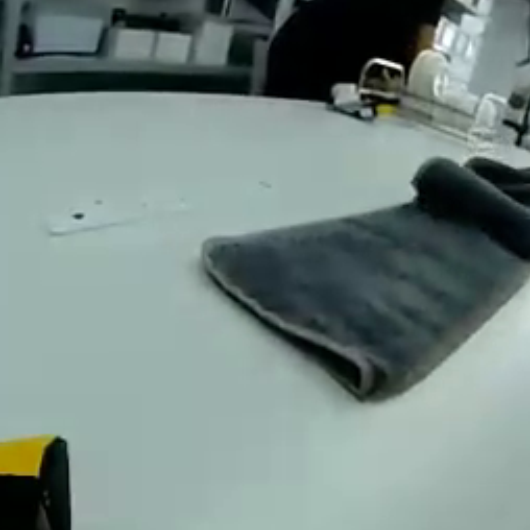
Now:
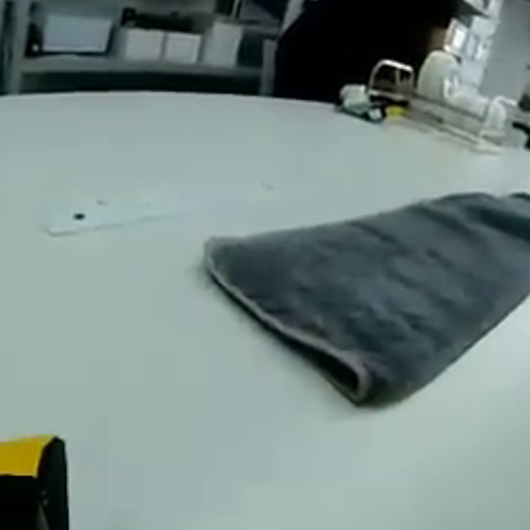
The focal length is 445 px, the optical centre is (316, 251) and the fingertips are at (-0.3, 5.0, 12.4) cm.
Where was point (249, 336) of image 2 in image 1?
[248, 334]
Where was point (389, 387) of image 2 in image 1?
[389, 379]
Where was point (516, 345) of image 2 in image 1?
[512, 337]
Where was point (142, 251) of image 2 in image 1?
[144, 251]
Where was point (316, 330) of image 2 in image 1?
[317, 326]
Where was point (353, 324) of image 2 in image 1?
[353, 320]
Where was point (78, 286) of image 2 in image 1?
[82, 287]
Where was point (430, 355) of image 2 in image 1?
[430, 347]
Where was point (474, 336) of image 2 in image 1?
[472, 328]
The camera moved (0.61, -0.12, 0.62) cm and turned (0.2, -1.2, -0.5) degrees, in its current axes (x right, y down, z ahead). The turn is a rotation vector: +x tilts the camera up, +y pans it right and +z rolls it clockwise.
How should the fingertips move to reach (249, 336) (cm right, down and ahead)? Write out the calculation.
Match in image 1: (248, 334)
Lens distortion: small
Corrected for the turn = (248, 334) rotated by (-0.2, 1.2, 0.5) degrees = (257, 335)
Parallax in x = 257 − 249 = 8 px, too small to triangulate
Estimated depth ≈ 26.1 cm
Right of the camera = (x − centre x) × depth / focal length = (249 − 316) × 26.1 / 445 = -3.9 cm
Down from the camera = (y − centre y) × depth / focal length = (336 − 251) × 26.1 / 445 = 5.0 cm
From the fingertips = (right, down, depth) − fingertips = (-3.9, 5.0, 26.1) − (-0.3, 5.0, 12.4) = (-3.6, 0.0, 13.7) cm
Would the fingertips close on that exact spot? no
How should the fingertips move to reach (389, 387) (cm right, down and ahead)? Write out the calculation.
Match in image 1: (389, 379)
Lens distortion: small
Corrected for the turn = (389, 379) rotated by (-0.2, 1.2, 0.5) degrees = (398, 382)
Parallax in x = 398 − 389 = 9 px, too small to triangulate
Estimated depth ≈ 23.5 cm
Right of the camera ≈ 4.0 cm
Down from the camera ≈ 7.5 cm
From the fingertips = (right, down, depth) − fingertips = (4.0, 7.5, 23.5) − (-0.3, 5.0, 12.4) = (4.3, 2.5, 11.1) cm
Would the fingertips close on that exact spot? no
